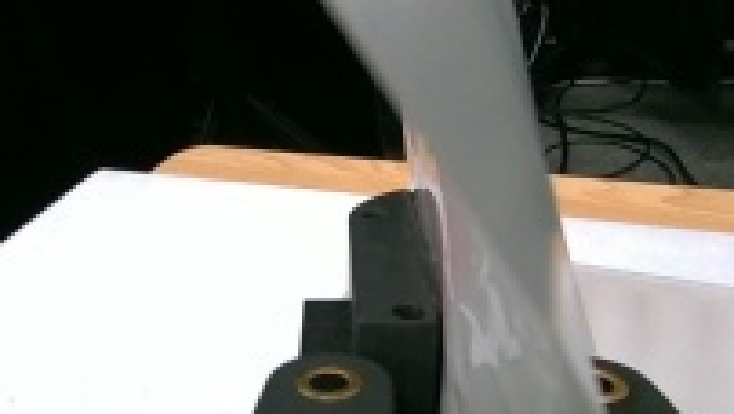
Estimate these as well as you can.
Which is at a greater distance from the camera, the surface at (688, 110) or the surface at (165, 125)? The surface at (688, 110)
distance camera the surface at (179, 343) Approx. 34.2 cm
Estimate how far from the lens the surface at (223, 397) is. Approx. 30.7 cm
Range to the surface at (223, 154)? Approx. 51.3 cm
Along the optical axis, what's the offset from the surface at (724, 408) to the surface at (732, 63)? Approx. 165.6 cm
Find the distance between the surface at (223, 397) and the surface at (732, 63). Approx. 181.9 cm
What's the spatial distance between the surface at (724, 408) and the surface at (165, 125)? Approx. 128.4 cm
